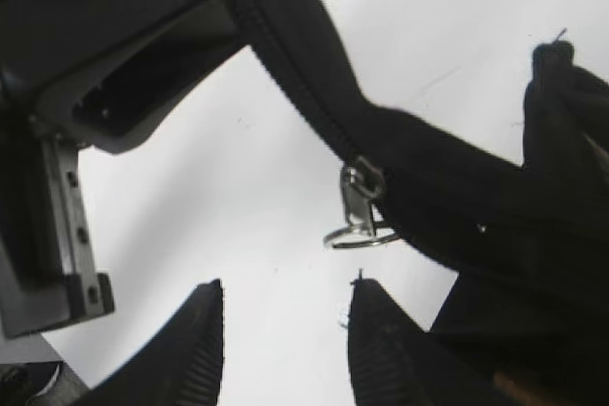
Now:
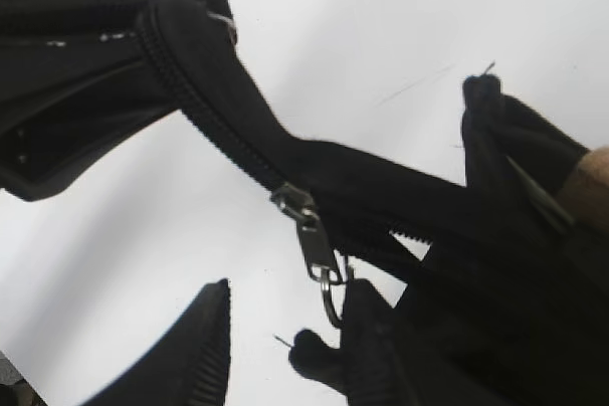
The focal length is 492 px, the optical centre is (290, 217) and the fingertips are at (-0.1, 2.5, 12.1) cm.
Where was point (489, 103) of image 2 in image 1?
[561, 70]
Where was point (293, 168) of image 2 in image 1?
[368, 140]
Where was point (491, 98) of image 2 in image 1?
[563, 66]
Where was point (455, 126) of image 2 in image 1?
[516, 101]
